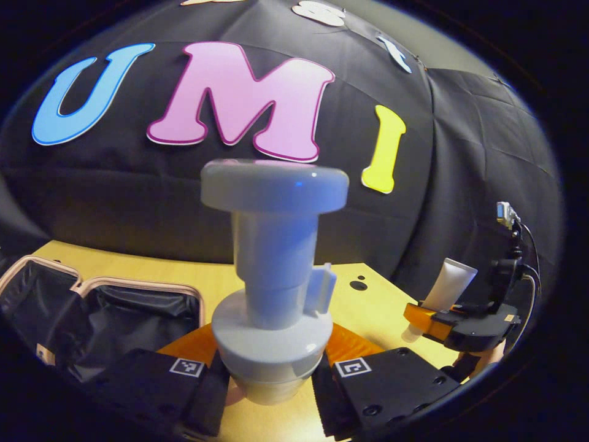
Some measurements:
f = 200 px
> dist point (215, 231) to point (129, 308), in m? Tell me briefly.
Close to 0.283 m.
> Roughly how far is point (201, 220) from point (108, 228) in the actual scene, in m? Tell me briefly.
Approximately 0.265 m.
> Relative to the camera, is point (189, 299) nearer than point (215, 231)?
yes
